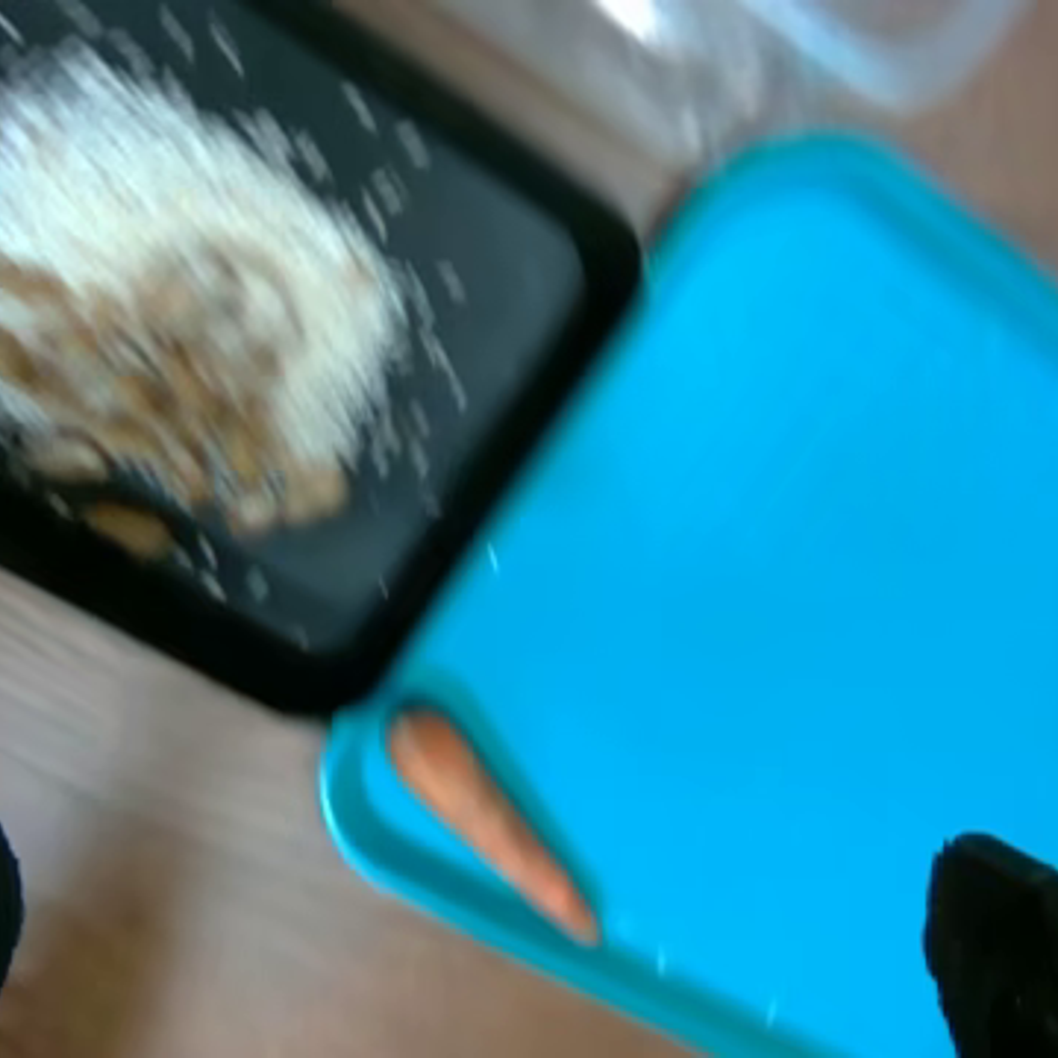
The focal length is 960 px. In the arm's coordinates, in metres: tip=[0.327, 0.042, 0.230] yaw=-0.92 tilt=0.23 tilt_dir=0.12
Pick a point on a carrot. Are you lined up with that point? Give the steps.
Carrot: at (445, 774)
Going straight down, the gripper lands at: (392, 451)
Error right in the picture ≈ 0.017 m
Error up in the picture ≈ -0.115 m
Picture right, in the arm's axes = (cos(yaw), sin(yaw)) = (cos(-0.92), sin(-0.92)) = (0.606, -0.796)
Picture up, in the arm's axes = (-sin(yaw), cos(yaw)) = (0.796, 0.606)
Move = error right × picture right + error up × picture up = 0.017 × (0.606, -0.796) + (-0.115) × (0.796, 0.606) = (-0.081, -0.083) m
Target = tip + move = (0.327, 0.042) + (-0.081, -0.083) = (0.246, -0.041) m
Length of the move = √((-0.081)² + (-0.083)²) = 0.116 m
Lined up (within 0.02 m)? 0.116 ≥ 0.02, so no
